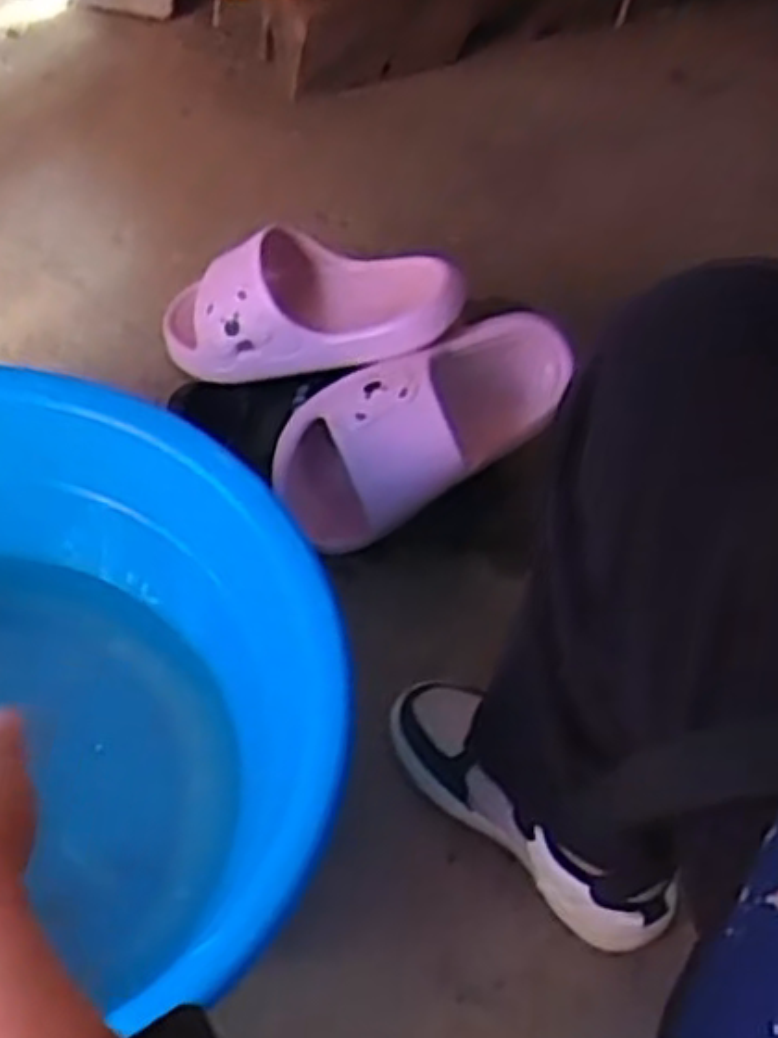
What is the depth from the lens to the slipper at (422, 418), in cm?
81.6
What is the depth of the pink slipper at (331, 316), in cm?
86.8
